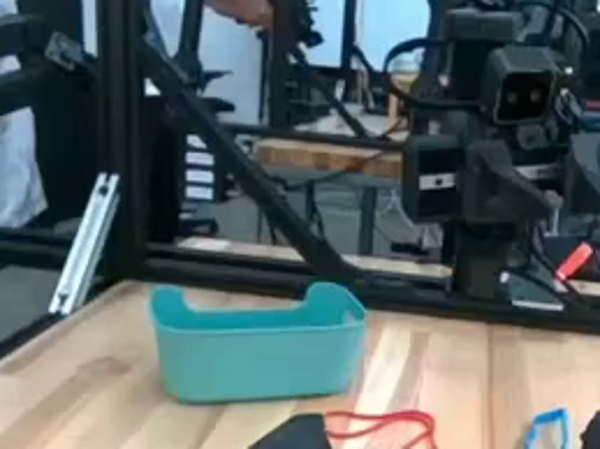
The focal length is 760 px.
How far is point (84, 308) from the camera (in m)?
0.686
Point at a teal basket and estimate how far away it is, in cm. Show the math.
Pixel: (274, 352)
Edge pixels: (159, 345), (363, 339)
Span in pixels = sqrt((363 - 159)**2 + (345 - 339)**2) = 204 px
Actual span ~ 14.1 cm
Depth = focal length * actual span / span in pixels = 760 * 14.1 / 204 = 52.5 cm
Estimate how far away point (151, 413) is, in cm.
51.2
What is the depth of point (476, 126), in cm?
56.8
